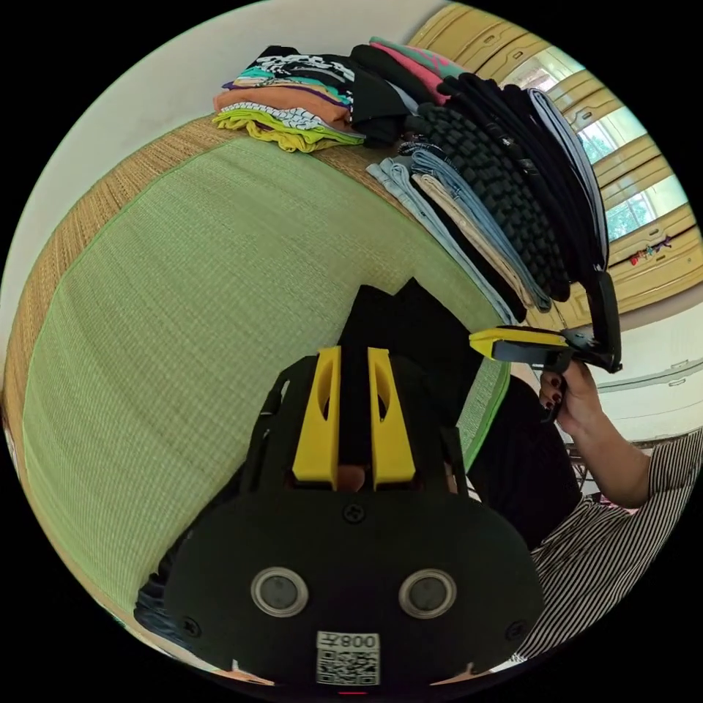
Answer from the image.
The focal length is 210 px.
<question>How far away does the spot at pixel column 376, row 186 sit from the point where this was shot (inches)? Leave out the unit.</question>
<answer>13</answer>
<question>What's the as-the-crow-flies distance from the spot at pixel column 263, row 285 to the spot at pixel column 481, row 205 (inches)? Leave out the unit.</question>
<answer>15</answer>
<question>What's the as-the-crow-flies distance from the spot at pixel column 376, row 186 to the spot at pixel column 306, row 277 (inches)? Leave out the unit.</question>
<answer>11</answer>
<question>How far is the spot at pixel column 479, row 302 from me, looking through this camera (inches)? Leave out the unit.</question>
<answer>14</answer>
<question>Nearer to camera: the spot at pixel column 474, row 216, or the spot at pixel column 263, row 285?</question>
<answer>spot at pixel column 263, row 285</answer>
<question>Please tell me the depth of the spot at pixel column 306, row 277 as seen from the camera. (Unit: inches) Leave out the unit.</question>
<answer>10</answer>
